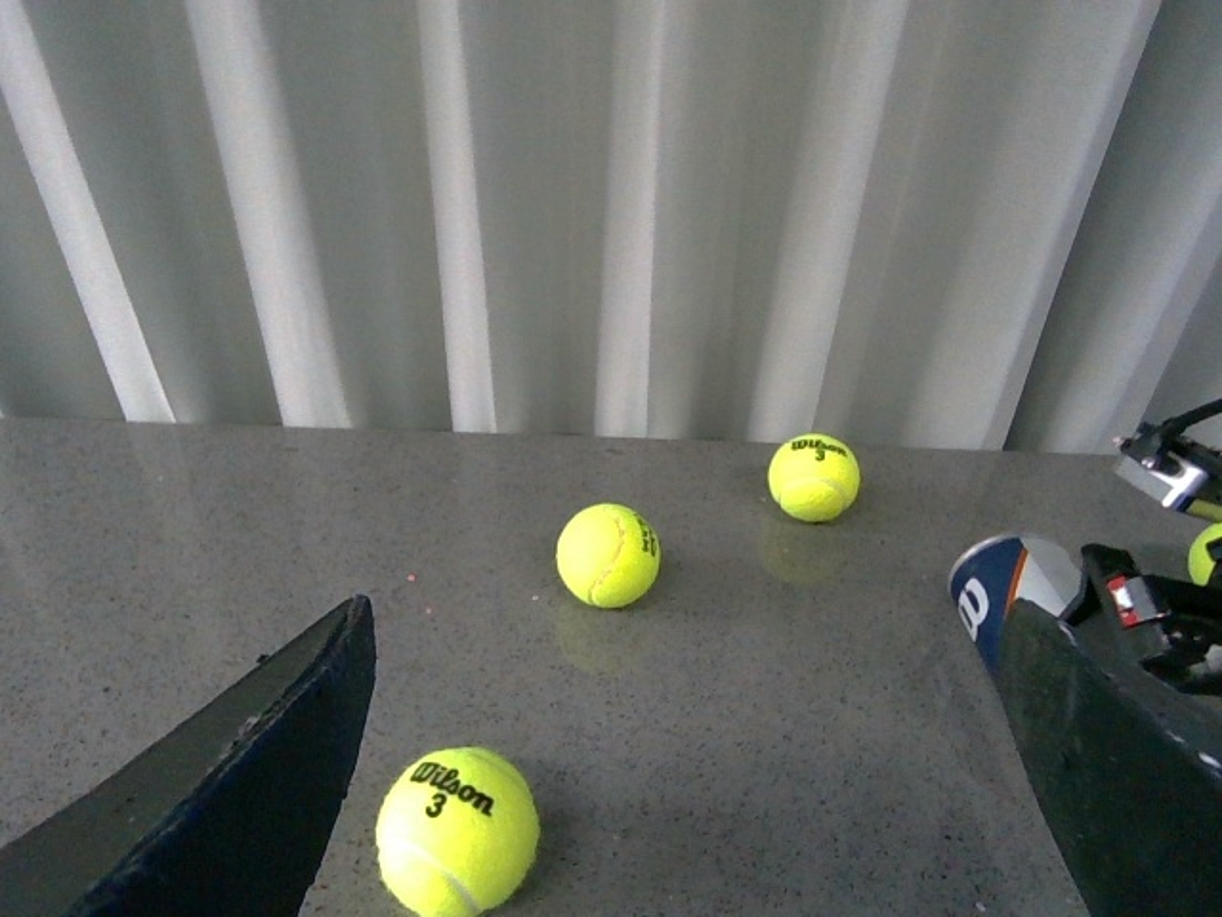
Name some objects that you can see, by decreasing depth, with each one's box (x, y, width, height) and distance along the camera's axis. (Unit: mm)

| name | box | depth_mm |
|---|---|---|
| yellow tennis ball | [768, 434, 93, 88] | 573 |
| yellow tennis ball | [1188, 523, 34, 62] | 543 |
| yellow tennis ball | [556, 502, 105, 106] | 473 |
| blue can | [949, 533, 132, 139] | 453 |
| yellow tennis ball | [376, 747, 164, 170] | 301 |

